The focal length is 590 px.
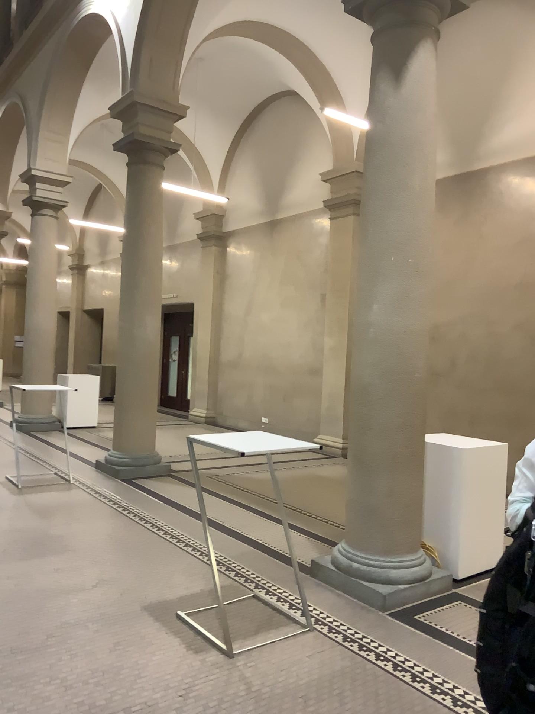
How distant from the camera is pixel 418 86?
4082mm

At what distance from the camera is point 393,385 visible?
406 centimetres

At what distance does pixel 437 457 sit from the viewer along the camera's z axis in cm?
451

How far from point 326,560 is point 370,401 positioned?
1.19 metres

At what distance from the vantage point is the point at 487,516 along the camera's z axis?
4613mm

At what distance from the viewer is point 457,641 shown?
11.3 ft

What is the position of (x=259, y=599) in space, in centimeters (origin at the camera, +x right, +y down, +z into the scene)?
(-5, 163, 388)

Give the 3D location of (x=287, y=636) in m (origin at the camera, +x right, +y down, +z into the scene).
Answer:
(0.12, 1.65, 3.42)

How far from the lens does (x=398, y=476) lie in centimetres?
407

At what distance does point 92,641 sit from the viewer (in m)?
3.21

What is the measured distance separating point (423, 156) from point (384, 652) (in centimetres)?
311

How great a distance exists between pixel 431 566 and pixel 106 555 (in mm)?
2401

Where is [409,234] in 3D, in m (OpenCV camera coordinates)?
(0.97, -0.78, 4.02)

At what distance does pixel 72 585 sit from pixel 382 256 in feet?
9.93

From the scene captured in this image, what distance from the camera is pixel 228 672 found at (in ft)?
9.88

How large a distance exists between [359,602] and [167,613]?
1.24 metres

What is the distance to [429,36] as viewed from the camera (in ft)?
13.6
